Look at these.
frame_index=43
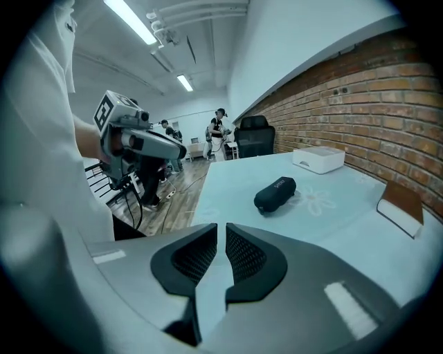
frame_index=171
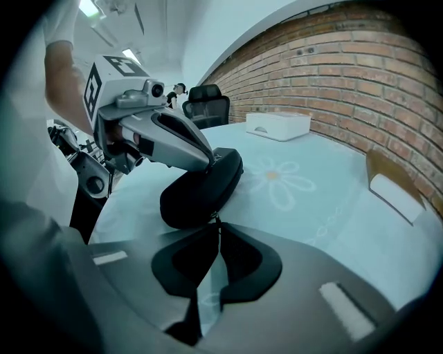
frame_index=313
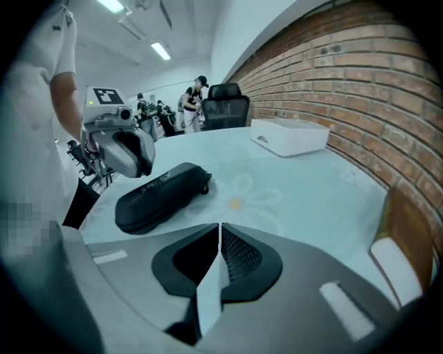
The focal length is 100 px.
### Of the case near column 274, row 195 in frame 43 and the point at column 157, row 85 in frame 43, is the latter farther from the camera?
Yes

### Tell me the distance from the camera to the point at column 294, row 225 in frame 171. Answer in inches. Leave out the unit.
4.1

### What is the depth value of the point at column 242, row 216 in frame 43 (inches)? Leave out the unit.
10.2

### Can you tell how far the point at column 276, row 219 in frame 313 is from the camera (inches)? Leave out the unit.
5.4

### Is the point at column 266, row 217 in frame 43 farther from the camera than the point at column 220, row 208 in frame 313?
Yes

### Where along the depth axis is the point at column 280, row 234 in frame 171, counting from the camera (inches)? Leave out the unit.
3.9

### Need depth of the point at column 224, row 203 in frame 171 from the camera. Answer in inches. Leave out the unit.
5.0

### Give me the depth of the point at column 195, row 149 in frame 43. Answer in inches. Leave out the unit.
183.8

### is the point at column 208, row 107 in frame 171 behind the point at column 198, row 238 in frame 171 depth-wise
Yes

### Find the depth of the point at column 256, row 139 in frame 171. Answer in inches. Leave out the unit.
14.4

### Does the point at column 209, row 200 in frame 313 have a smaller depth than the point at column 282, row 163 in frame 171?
Yes

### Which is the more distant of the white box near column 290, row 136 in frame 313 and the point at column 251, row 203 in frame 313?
white box near column 290, row 136 in frame 313

